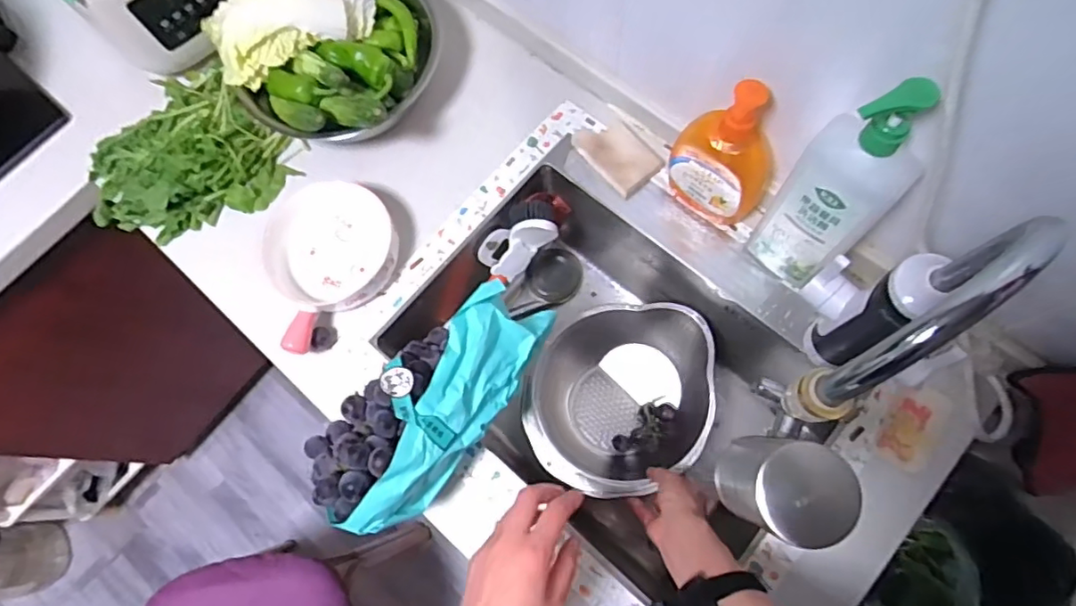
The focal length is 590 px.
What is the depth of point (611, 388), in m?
0.694
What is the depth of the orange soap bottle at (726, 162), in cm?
62.4
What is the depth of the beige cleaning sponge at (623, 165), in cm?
73.0
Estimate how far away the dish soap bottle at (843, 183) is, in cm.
55.2
